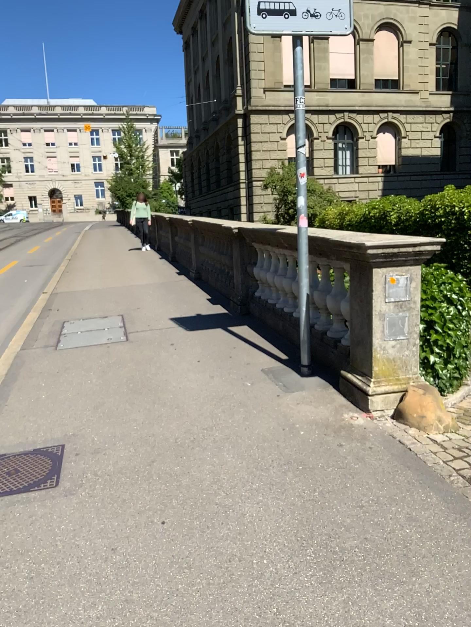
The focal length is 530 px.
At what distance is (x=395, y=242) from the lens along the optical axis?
10.5 ft

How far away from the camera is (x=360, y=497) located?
7.91 ft

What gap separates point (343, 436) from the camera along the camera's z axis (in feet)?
9.90

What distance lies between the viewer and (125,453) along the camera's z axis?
2953 millimetres

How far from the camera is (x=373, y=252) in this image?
3199 mm

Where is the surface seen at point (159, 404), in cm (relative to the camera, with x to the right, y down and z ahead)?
(-53, 64, 362)

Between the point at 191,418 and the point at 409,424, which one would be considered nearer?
the point at 409,424

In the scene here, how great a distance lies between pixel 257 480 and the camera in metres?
2.61

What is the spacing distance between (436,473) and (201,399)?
1660mm

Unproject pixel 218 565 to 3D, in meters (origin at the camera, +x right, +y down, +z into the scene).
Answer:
(-0.07, 0.97, 2.02)

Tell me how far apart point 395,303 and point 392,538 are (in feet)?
5.10

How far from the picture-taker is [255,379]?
4039mm

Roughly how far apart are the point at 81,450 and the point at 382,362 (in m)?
1.88

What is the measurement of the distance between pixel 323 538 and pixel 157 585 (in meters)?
0.68

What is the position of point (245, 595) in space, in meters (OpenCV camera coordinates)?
(0.03, 1.00, 1.86)

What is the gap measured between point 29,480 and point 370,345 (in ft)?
6.87

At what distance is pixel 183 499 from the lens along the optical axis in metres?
2.47

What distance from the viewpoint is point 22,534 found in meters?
2.30

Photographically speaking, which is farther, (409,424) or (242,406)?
(242,406)

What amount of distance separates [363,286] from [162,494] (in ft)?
6.21
